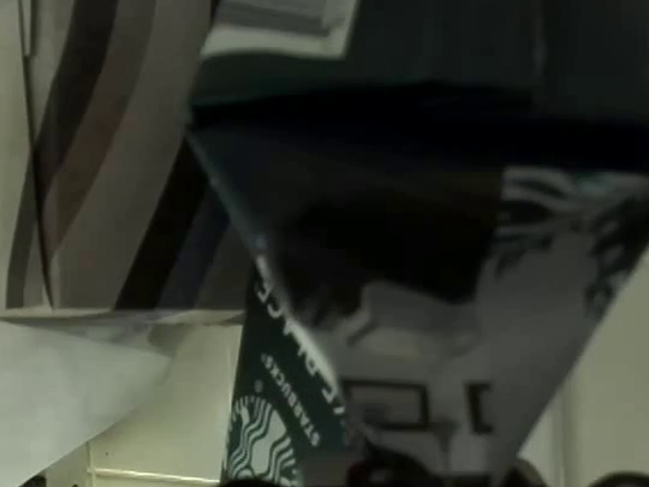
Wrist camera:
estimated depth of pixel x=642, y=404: 361 millimeters.
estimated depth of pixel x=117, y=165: 207 millimeters.
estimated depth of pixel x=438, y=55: 99 millimeters.
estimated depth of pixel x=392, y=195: 99 millimeters.
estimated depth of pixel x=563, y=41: 100 millimeters.
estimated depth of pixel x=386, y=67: 98 millimeters.
